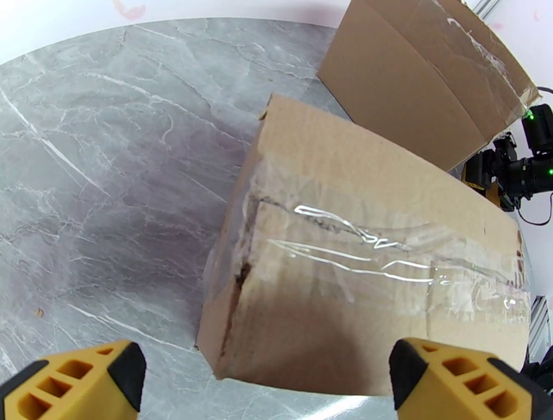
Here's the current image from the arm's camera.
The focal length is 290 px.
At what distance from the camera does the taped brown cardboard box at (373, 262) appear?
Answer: 4.7 in
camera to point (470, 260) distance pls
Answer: 5.6 in
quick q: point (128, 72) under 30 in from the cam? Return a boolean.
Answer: true
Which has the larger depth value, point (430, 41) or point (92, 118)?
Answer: point (92, 118)
